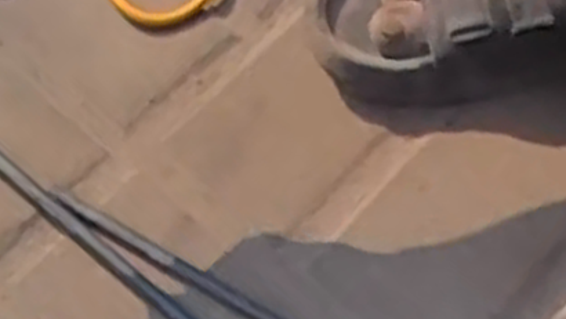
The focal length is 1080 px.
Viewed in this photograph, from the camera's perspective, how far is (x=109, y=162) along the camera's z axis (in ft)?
1.965

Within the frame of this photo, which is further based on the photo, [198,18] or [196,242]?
[198,18]

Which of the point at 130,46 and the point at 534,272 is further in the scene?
the point at 130,46

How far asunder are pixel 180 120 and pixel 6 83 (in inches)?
4.14

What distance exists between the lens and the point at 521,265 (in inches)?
22.63

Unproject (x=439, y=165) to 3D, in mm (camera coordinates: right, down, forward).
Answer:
(85, 3, 600)

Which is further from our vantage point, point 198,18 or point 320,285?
point 198,18

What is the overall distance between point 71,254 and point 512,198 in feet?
0.780

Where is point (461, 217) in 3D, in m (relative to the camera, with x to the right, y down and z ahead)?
(0.095, 0.030, 0.590)

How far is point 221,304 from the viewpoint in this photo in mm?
562

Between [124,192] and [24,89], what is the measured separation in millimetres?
90

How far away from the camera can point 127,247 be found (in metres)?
0.572

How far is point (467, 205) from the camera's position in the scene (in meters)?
0.593

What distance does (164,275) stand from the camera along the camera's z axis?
1.857 ft

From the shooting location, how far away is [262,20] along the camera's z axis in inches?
25.29

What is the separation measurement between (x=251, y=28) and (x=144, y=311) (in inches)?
7.23

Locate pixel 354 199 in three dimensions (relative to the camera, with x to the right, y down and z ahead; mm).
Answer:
(38, 21, 592)

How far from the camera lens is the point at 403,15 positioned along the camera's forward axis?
1.971 feet

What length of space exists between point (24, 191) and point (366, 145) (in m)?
0.189

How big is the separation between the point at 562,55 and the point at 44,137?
0.295m

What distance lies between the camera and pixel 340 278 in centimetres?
57.5
